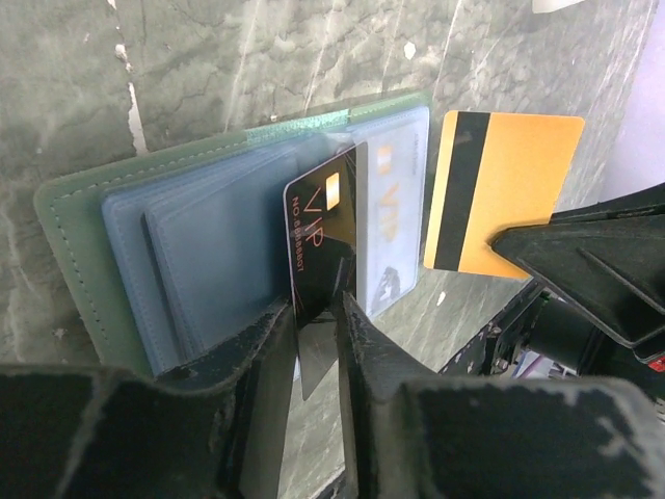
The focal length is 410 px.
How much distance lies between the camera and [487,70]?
0.725 feet

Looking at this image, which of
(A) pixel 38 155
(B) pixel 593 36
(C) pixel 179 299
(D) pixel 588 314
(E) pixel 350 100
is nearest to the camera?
(A) pixel 38 155

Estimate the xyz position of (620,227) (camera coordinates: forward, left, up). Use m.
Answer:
(0.173, -0.124, 0.011)

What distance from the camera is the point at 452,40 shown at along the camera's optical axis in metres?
0.19

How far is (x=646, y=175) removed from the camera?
0.56m

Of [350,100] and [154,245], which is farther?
[350,100]

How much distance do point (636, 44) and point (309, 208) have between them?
0.51m

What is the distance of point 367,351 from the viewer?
8.9cm

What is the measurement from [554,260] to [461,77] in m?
0.10

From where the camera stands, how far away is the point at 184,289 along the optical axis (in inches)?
4.46

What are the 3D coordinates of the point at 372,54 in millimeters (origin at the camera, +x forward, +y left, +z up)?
(154, -16, 75)

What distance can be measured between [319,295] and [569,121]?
0.12m

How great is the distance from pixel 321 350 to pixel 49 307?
93 mm

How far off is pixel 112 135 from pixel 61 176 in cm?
1.5

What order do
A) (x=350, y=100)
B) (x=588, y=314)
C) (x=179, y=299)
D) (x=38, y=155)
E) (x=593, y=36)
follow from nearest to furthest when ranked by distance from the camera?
(x=38, y=155) → (x=179, y=299) → (x=350, y=100) → (x=588, y=314) → (x=593, y=36)

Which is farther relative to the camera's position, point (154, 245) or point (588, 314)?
point (588, 314)

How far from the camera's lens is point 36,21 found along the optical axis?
0.269 feet

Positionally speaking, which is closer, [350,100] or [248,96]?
[248,96]

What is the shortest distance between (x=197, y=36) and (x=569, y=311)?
1.410 ft

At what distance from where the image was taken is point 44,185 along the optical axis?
91mm

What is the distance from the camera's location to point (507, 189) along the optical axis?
7.05 inches

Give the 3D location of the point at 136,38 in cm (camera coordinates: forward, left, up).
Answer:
(9.6, 4.6, 5.1)

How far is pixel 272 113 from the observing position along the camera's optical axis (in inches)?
5.12
